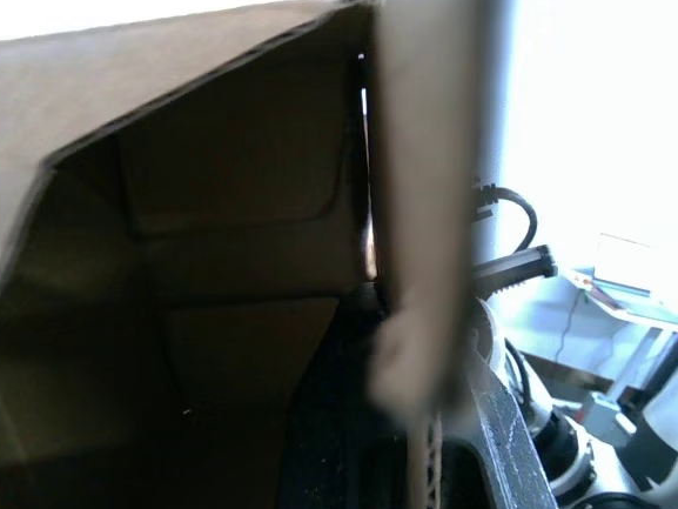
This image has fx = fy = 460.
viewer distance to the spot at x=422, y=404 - 2.5 inches.
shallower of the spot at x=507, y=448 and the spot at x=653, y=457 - The spot at x=507, y=448.
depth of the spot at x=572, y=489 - 11.5 inches.
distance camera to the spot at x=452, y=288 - 2.5 inches.
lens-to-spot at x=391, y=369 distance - 2.8 inches.
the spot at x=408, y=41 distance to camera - 2.8 inches.
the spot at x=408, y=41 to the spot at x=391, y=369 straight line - 2.0 inches.
